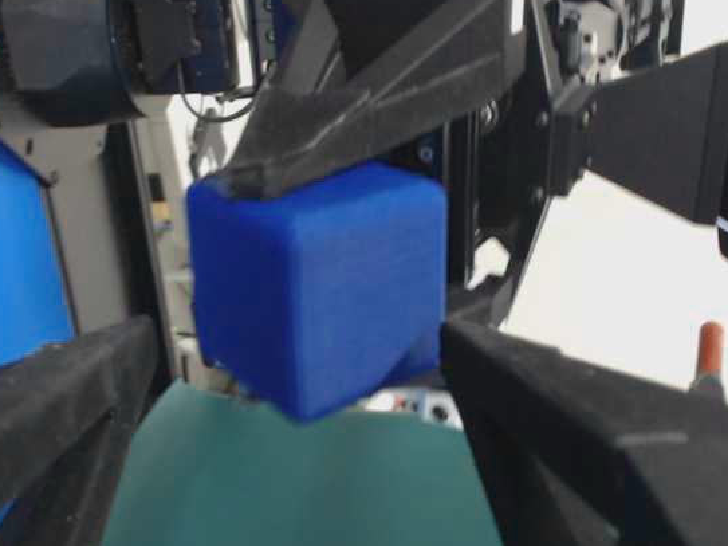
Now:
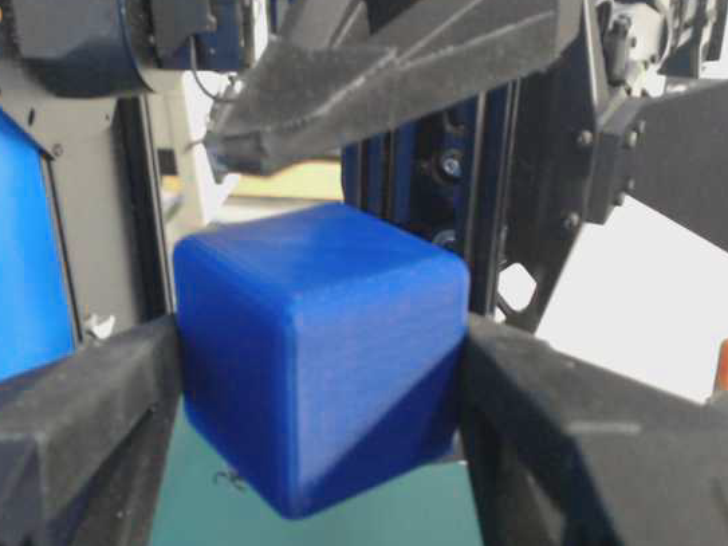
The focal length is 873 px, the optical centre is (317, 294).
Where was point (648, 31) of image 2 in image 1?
[603, 28]
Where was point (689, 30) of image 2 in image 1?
[647, 27]
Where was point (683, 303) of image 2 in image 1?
[666, 302]
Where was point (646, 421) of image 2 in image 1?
on the gripper
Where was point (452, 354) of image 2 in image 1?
moved
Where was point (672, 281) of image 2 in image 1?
[655, 280]
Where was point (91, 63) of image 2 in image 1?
[84, 92]
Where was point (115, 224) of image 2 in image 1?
[111, 247]
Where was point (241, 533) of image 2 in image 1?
[249, 538]
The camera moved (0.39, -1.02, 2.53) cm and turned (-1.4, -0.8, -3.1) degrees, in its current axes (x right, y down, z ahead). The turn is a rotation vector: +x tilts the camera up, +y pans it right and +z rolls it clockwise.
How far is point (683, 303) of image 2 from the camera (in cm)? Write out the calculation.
Match in image 1: (666, 302)
Lens distortion: small
With the camera's turn undone = (666, 302) rotated by (1.4, 0.8, 3.1) degrees = (680, 300)
Shift in x = 680 - 683 = -3 px, too small to triangulate
Depth by eye ~ 243.0 cm
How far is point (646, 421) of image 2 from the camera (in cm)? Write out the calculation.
Match in image 1: it moves with the camera, so can't triangulate
Depth by eye ~ 9.4 cm
